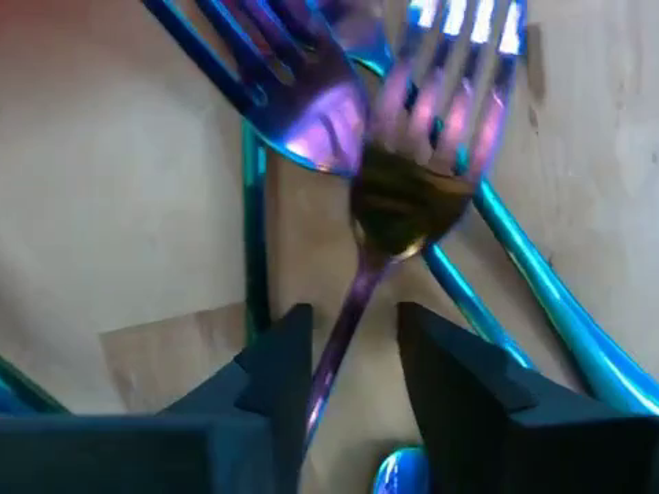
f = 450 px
The distance between the lens and point (83, 393) is eleven centimetres.
A string stretched from point (426, 224) to point (434, 284) would measure two centimetres.
From the viewpoint of this photo, point (434, 284) is ten centimetres away.
Straight-line distance, point (374, 126) to point (140, 202): five centimetres.
A string stretched from point (83, 393) to point (361, 239) would measure eight centimetres.
The distance from the camera to point (570, 110) is ten centimetres.
